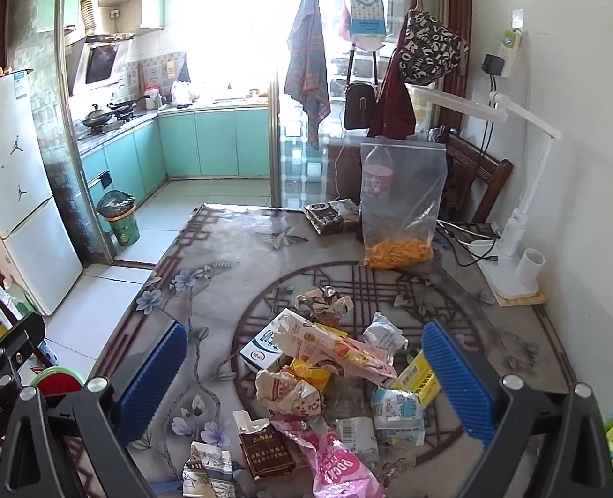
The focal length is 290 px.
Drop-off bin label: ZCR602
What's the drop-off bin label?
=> ZCR602
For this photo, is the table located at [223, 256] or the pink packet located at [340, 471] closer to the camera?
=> The pink packet
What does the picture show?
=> A robot gripper is over a flower-patterned table with a pile of crumpled wrappers and packets, with a kitchen in the background.
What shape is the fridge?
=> A tall rectangular box
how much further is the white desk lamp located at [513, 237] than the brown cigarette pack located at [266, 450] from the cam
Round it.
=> 29 centimeters
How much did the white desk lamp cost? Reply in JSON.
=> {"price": null, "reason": "can't tell from the photo"}
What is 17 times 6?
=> 17 times 6 is 102.
